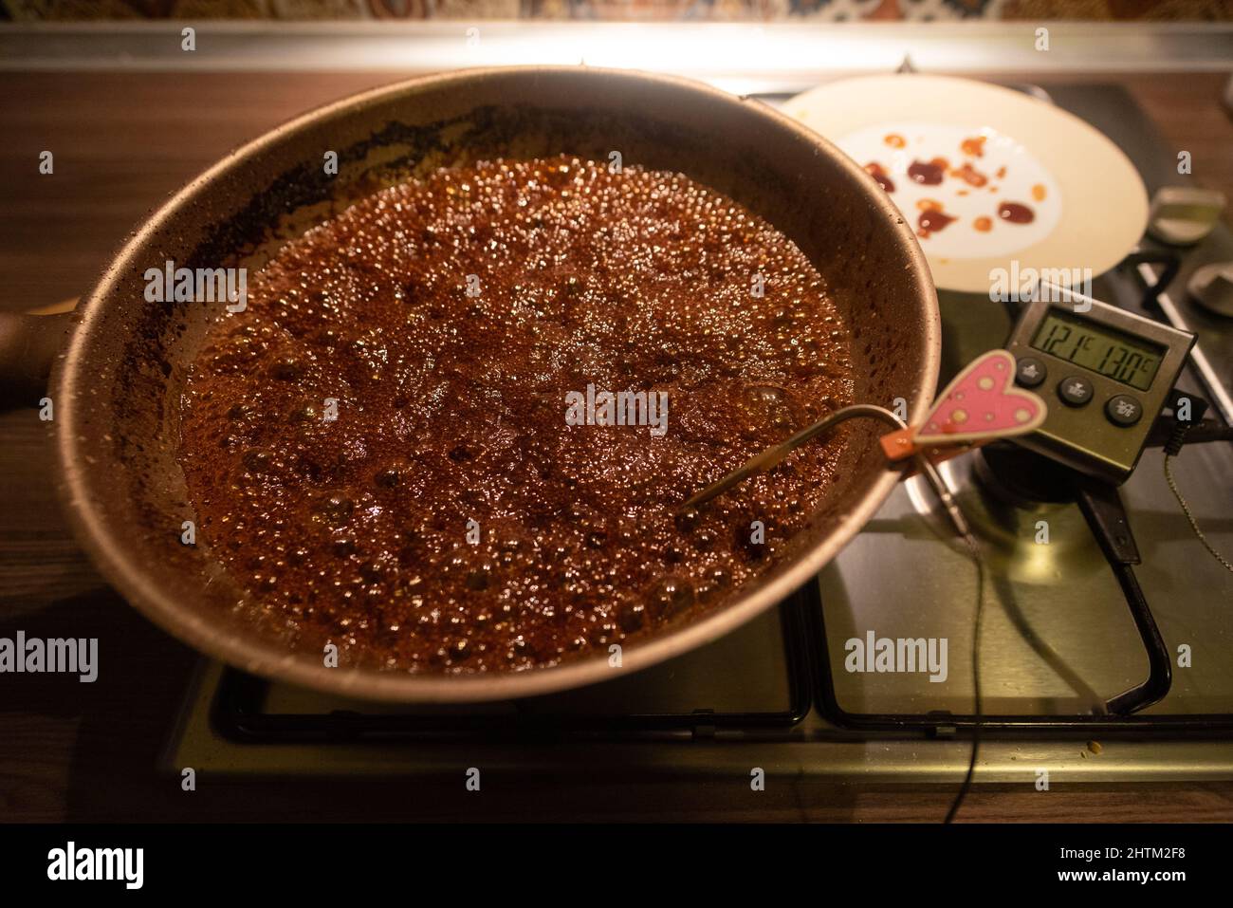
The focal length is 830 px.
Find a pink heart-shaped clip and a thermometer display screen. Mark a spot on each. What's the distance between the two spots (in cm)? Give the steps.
Pink heart-shaped clip: at (973, 410), depth ≈ 23.4 cm
Thermometer display screen: at (1098, 348), depth ≈ 31.7 cm
Gap across the image ≈ 8.8 cm
Depth gap = 31.7 - 23.4 = 8.3 cm
Straight-line distance = sqrt(gap across the image^2 + depth gap^2) = sqrt(8.8^2 + 8.3^2) = 12.1 cm
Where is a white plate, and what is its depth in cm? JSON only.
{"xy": [991, 180], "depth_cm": 45.3}
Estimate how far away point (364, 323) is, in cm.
33.1
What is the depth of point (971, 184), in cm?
45.2
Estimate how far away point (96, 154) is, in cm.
49.2
